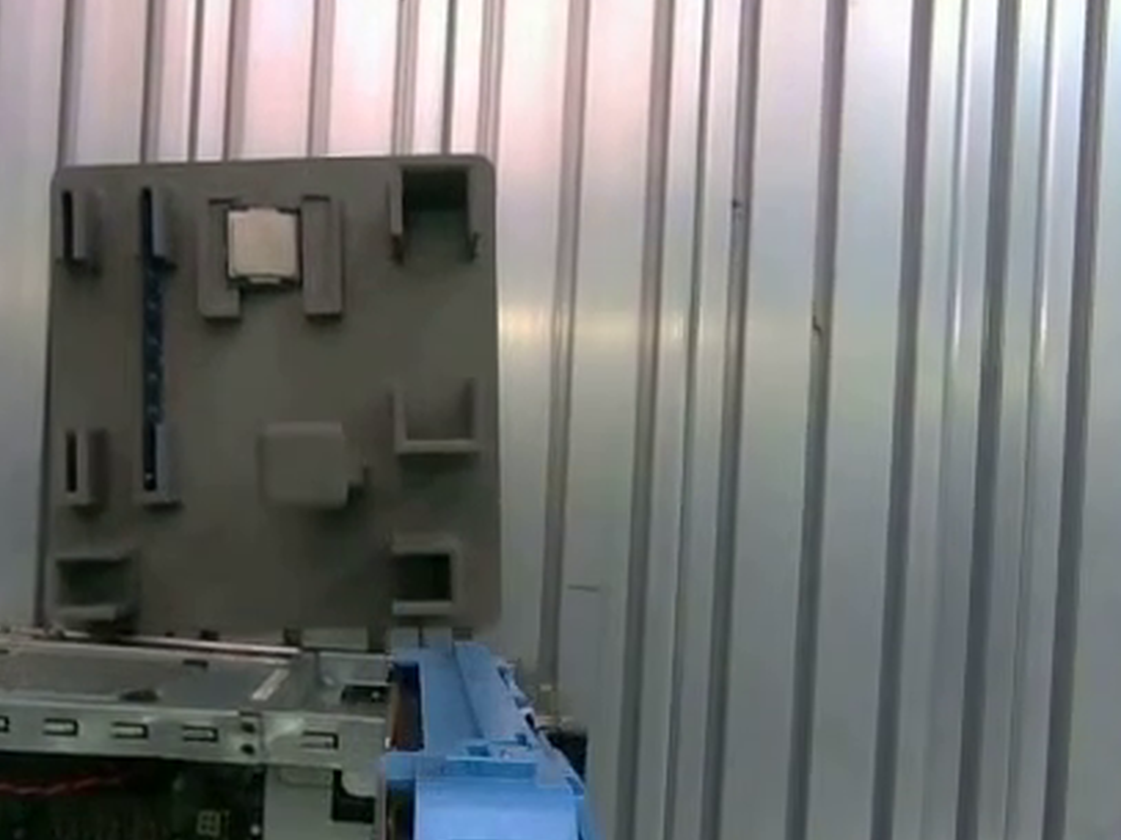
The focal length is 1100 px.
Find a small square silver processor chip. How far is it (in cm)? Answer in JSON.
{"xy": [263, 243], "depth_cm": 49.7}
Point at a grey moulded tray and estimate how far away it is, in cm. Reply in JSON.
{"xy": [274, 386], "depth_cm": 50.7}
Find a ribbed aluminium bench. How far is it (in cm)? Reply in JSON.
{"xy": [849, 400], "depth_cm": 50.9}
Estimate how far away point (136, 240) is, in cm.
50.6
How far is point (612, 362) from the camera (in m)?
0.512
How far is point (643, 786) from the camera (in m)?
0.512
